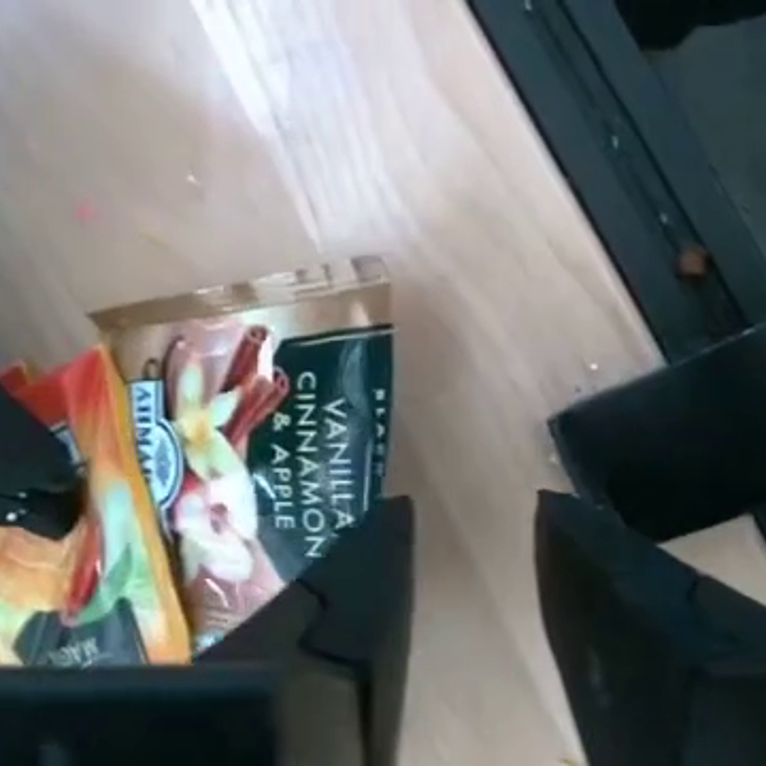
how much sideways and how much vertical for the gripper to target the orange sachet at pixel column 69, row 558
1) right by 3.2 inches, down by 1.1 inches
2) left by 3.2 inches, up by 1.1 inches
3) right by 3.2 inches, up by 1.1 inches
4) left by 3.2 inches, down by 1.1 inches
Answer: 4)
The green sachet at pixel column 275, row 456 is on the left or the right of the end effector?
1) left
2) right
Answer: 1)
